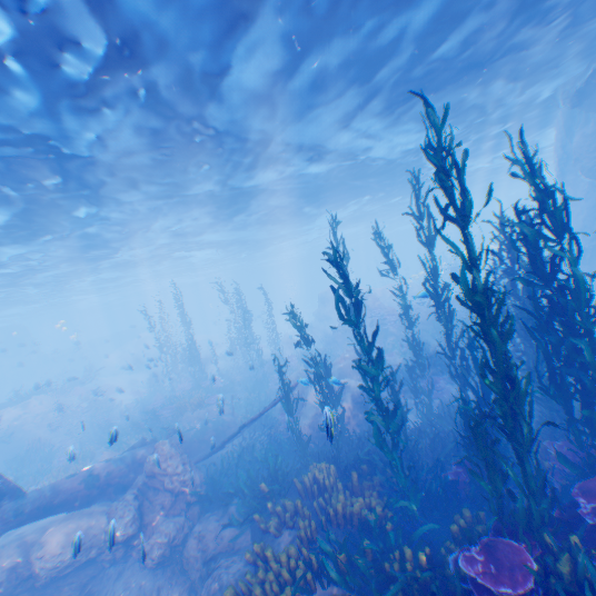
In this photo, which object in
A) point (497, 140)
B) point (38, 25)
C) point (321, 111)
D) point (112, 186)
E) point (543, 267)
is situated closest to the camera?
point (543, 267)

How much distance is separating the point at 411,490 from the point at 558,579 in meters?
2.99

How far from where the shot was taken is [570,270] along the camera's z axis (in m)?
6.24

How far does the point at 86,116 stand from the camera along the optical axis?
10.6 m

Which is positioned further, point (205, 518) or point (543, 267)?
point (205, 518)

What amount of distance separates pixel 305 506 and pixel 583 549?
572 cm

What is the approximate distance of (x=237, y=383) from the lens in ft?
88.3

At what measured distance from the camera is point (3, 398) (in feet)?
144

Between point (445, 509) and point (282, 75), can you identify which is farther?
point (282, 75)

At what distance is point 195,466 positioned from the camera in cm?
1356

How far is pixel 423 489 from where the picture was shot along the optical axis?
8.82m

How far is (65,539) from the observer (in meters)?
11.4

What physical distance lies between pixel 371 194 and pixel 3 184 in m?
25.3

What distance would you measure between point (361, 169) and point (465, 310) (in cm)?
1137

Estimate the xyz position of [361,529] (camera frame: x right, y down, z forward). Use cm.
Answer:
(148, 523, 814)

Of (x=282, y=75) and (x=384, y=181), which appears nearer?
(x=282, y=75)

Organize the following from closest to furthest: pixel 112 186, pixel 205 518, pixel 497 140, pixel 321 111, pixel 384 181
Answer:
pixel 205 518 → pixel 321 111 → pixel 112 186 → pixel 497 140 → pixel 384 181

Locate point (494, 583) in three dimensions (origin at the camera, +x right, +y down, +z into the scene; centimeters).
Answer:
(286, 412, 513)

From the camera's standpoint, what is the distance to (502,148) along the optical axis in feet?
86.3

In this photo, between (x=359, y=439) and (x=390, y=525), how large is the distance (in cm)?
427

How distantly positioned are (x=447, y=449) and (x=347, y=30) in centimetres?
1193

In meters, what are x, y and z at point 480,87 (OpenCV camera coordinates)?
(8.00, -9.18, 14.82)

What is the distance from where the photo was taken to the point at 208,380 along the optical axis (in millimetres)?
26011
